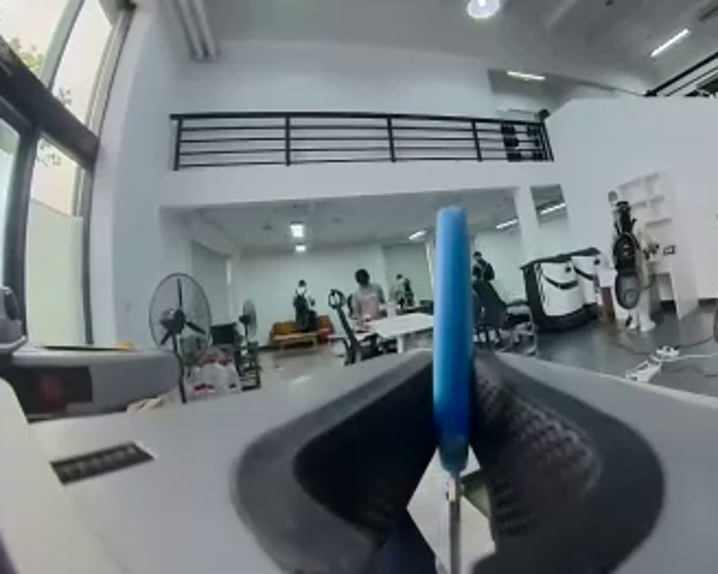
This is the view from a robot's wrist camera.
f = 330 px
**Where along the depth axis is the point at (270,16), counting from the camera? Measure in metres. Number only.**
3.976

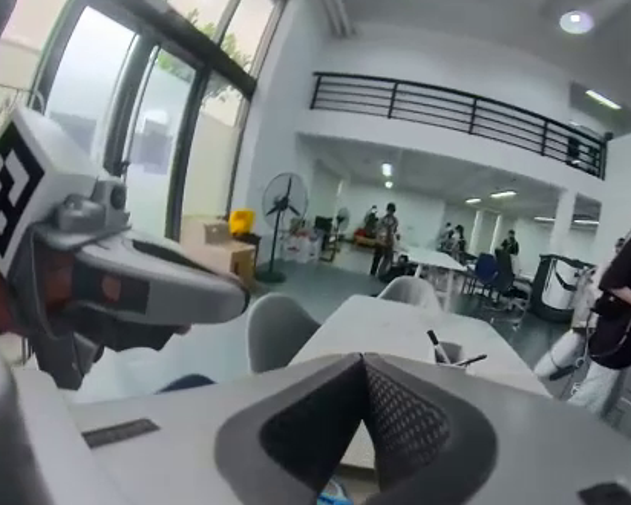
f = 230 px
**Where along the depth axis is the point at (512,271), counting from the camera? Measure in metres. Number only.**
2.113

